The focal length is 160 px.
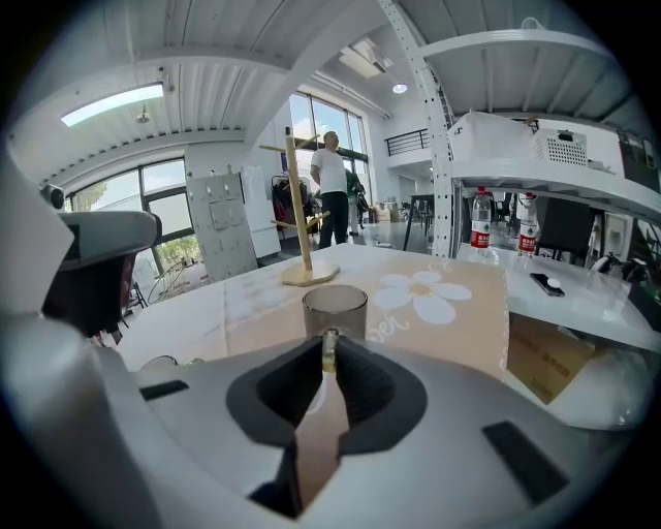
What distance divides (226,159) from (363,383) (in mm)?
3784

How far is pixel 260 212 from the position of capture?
2656 mm

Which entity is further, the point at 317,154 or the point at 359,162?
the point at 359,162

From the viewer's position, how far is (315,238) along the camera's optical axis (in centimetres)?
383.3

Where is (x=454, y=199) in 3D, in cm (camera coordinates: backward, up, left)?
(-74.2, 37.1, -74.8)

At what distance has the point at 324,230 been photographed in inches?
73.95

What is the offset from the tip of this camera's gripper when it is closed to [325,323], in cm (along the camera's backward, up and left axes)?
(-0.8, 0.6, -0.5)

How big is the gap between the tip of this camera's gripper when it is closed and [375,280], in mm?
243

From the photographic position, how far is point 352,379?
8.0 centimetres

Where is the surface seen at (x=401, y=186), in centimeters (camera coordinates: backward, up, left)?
(-614.0, 335.5, -318.9)

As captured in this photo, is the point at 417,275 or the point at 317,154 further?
the point at 317,154

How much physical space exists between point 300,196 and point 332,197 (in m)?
1.552

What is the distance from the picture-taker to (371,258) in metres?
0.463

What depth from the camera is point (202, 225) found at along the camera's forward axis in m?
2.088

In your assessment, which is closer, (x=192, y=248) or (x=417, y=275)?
(x=417, y=275)

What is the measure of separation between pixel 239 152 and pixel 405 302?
12.583 ft

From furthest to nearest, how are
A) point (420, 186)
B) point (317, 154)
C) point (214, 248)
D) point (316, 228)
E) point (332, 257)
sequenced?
point (420, 186), point (316, 228), point (214, 248), point (317, 154), point (332, 257)

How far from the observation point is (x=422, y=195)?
1.660 m

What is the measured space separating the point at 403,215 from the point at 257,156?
5.459 m

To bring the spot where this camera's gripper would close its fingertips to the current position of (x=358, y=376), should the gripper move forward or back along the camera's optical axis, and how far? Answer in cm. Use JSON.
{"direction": "back", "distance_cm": 2.8}

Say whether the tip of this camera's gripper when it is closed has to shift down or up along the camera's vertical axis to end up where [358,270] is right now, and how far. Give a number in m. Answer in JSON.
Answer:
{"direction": "up", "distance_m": 0.033}

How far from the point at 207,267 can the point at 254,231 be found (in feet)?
3.383

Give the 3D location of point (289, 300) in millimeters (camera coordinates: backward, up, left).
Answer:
(-297, -75, 77)

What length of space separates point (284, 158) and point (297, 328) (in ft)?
13.356

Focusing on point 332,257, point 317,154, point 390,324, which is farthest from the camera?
point 317,154

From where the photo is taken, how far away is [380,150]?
18.298 ft

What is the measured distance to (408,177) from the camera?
251.64 inches
